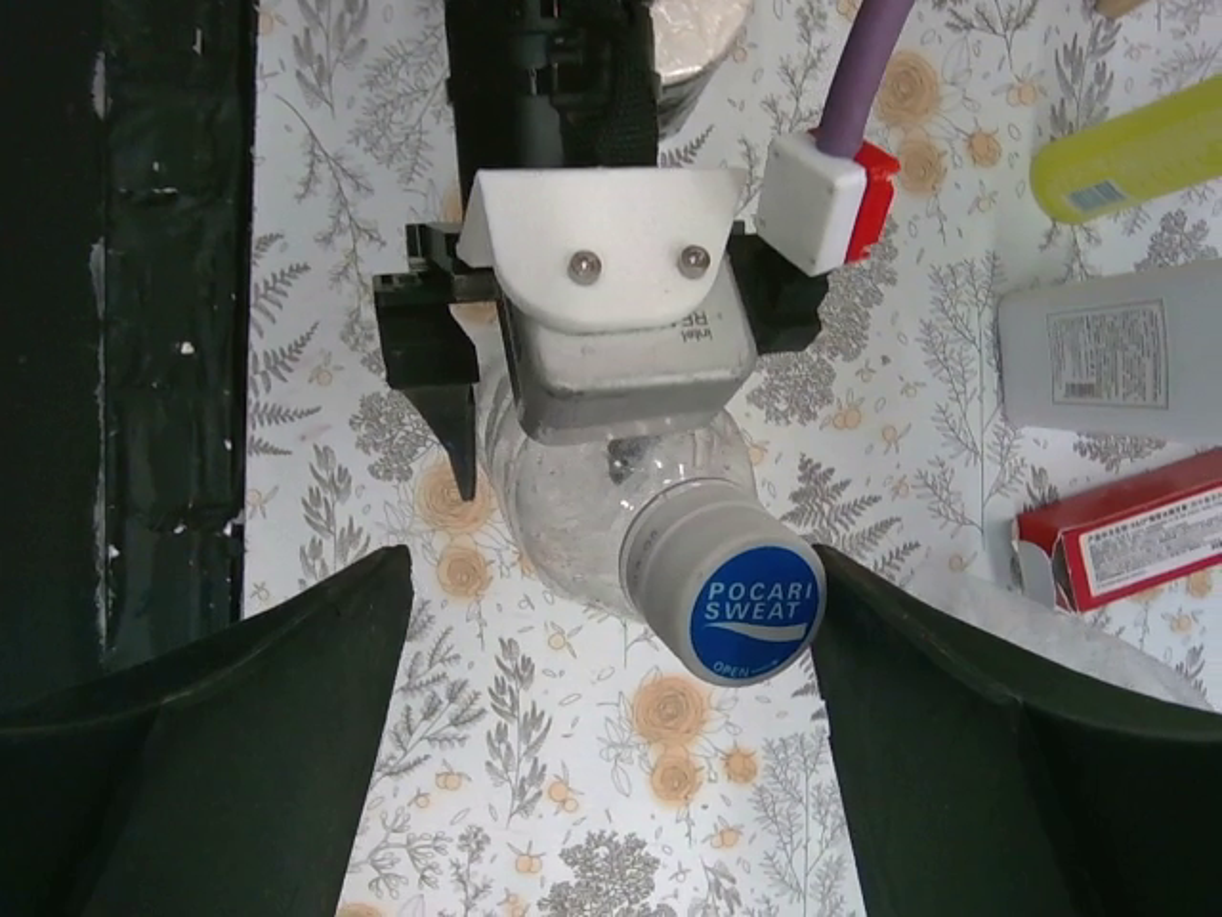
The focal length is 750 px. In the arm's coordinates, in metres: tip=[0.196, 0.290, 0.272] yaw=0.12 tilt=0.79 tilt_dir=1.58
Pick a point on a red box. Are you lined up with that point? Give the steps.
Red box: at (1138, 533)
Where the gripper would land, going straight down: (604, 563)
Error right in the picture ≈ 0.315 m
Error up in the picture ≈ -0.039 m, ignoring height (the point only appears above the landing spot because of the viewpoint)
Picture right, in the arm's axes = (cos(yaw), sin(yaw)) = (cos(0.12), sin(0.12)) = (0.993, 0.120)
Picture up, in the arm's axes = (-sin(yaw), cos(yaw)) = (-0.120, 0.993)
Move = error right × picture right + error up × picture up = 0.315 × (0.993, 0.120) + (-0.039) × (-0.120, 0.993) = (0.317, -0.001) m
Target = tip + move = (0.196, 0.290) + (0.317, -0.001) = (0.513, 0.289) m
Distance to move = √(0.317² + (-0.001)²) = 0.317 m
Lined up (within 0.02 m)? 0.317 ≥ 0.02, so no
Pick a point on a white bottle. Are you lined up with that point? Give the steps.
White bottle: at (1114, 354)
Where the gripper would land, going straight down: (604, 563)
Error right in the picture ≈ 0.250 m
Error up in the picture ≈ 0.054 m
Picture right, in the arm's axes = (cos(yaw), sin(yaw)) = (cos(0.12), sin(0.12)) = (0.993, 0.120)
Picture up, in the arm's axes = (-sin(yaw), cos(yaw)) = (-0.120, 0.993)
Move = error right × picture right + error up × picture up = 0.250 × (0.993, 0.120) + 0.054 × (-0.120, 0.993) = (0.242, 0.084) m
Target = tip + move = (0.196, 0.290) + (0.242, 0.084) = (0.438, 0.374) m
Distance to move = √(0.242² + 0.084²) = 0.256 m
Lined up (within 0.02 m)? 0.256 ≥ 0.02, so no
